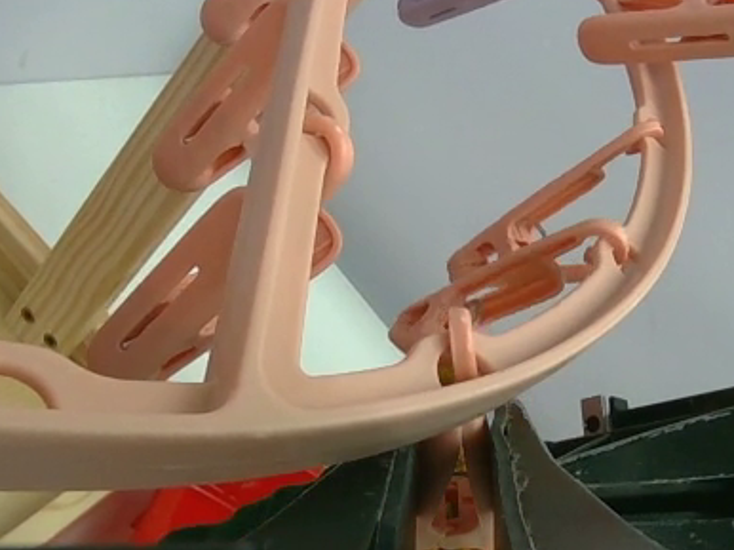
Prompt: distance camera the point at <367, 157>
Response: 84.4 centimeters

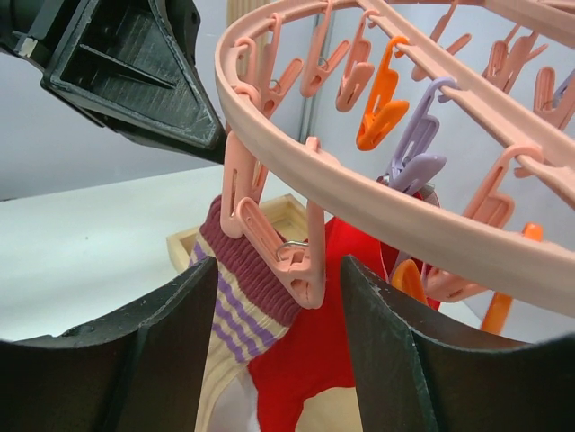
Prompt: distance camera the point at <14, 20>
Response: 19.1 centimeters

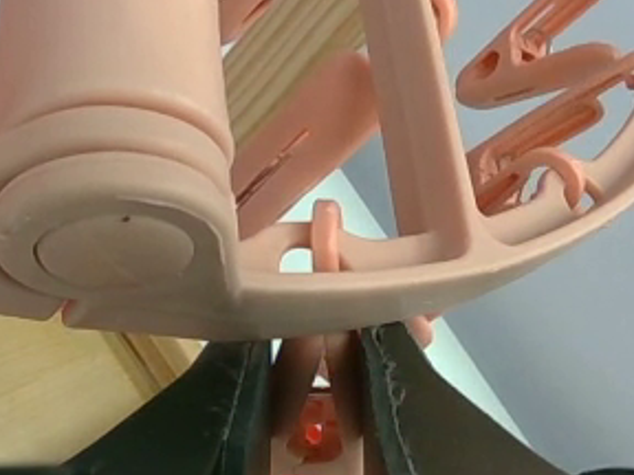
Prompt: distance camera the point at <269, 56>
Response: 42.5 centimeters

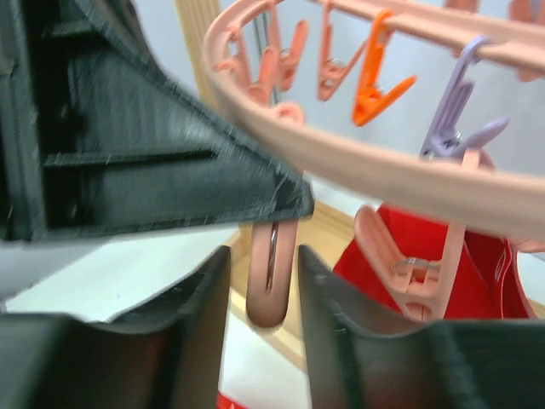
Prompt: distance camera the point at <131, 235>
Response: 10.4 centimeters

